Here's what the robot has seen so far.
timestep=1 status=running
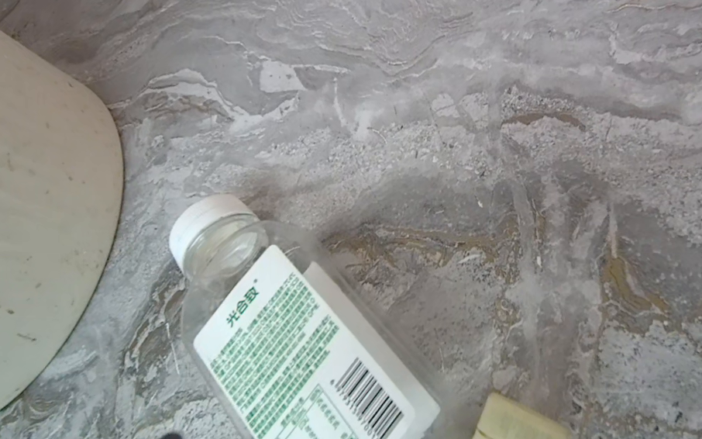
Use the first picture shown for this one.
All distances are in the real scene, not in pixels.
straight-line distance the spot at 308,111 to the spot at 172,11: 14.9 centimeters
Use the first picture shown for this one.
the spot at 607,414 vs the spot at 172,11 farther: the spot at 172,11
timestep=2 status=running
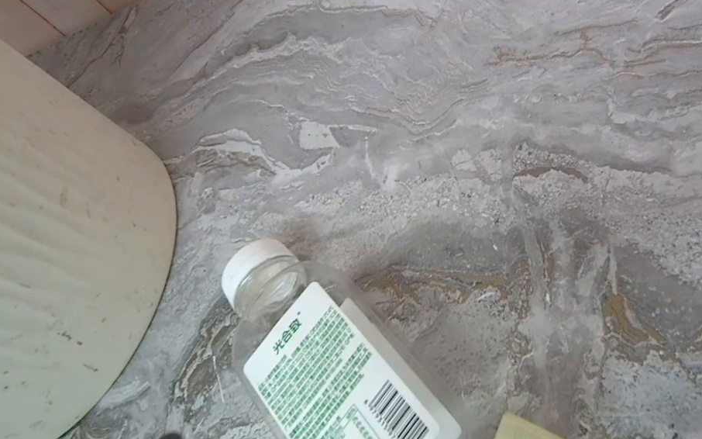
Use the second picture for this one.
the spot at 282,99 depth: 38.8 centimeters
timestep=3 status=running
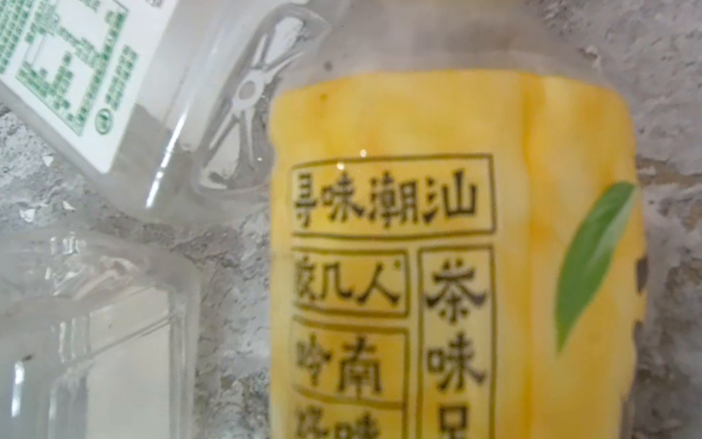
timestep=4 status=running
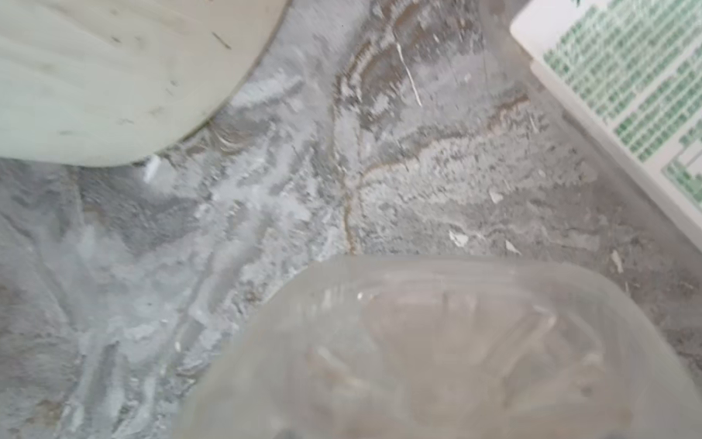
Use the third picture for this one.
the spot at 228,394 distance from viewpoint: 15.9 centimeters
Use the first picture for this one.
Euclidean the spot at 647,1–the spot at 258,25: 23.2 centimeters
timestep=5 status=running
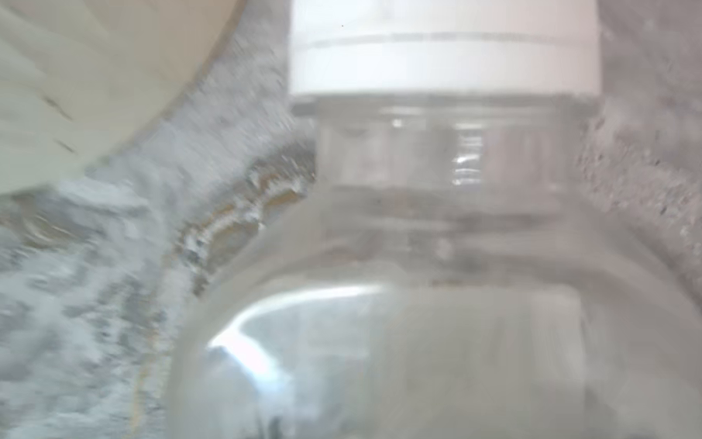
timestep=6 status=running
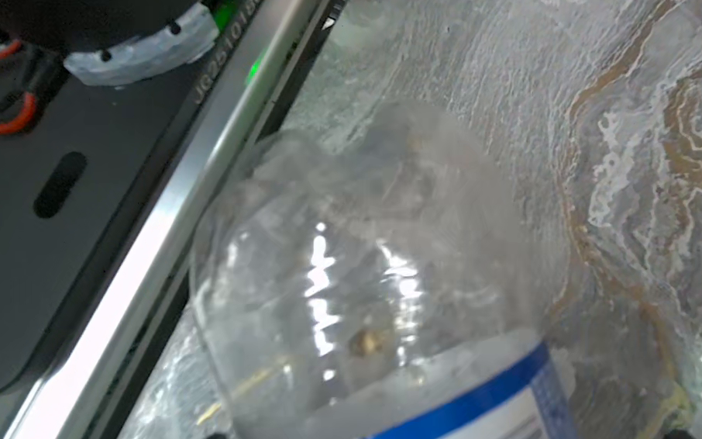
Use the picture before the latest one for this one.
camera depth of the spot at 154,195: 22.4 centimeters
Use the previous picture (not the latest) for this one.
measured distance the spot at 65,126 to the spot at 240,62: 6.6 centimeters
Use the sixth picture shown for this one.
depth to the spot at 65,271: 13.2 centimeters
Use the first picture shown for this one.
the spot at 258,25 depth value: 33.9 centimeters
